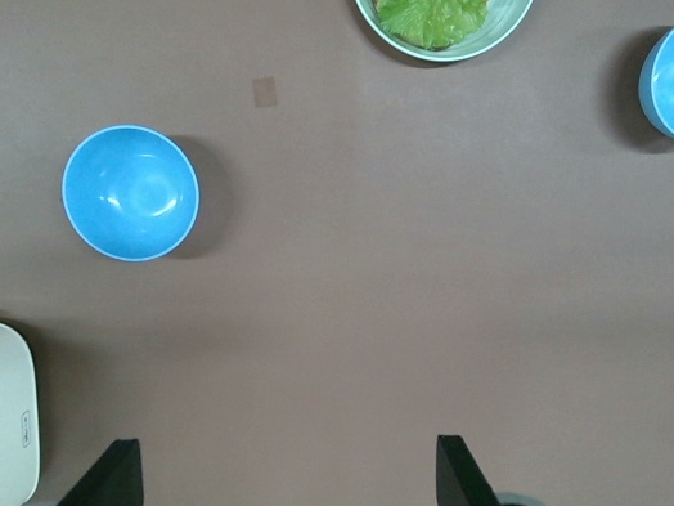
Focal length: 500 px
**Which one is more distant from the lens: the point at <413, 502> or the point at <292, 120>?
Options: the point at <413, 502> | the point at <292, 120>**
the point at <413, 502>

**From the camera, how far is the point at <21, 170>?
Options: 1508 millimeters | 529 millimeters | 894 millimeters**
529 millimeters

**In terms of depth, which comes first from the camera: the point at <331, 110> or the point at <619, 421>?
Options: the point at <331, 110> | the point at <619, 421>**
the point at <331, 110>

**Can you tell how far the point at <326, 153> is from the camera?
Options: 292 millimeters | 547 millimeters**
547 millimeters

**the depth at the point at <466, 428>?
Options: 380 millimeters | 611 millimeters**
611 millimeters

